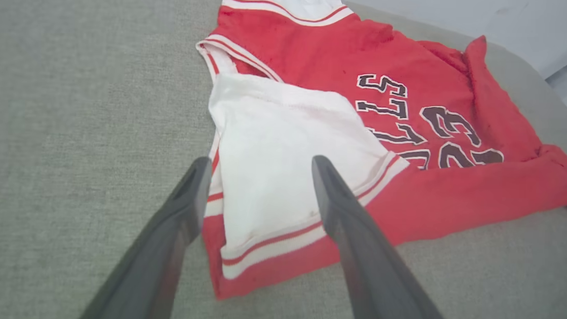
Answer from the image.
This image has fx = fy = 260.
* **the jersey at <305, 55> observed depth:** 25.6 centimetres
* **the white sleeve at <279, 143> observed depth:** 18.6 centimetres
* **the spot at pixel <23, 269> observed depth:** 12.2 centimetres
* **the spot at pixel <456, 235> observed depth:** 22.2 centimetres
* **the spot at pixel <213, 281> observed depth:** 14.7 centimetres
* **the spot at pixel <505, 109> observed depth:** 31.6 centimetres
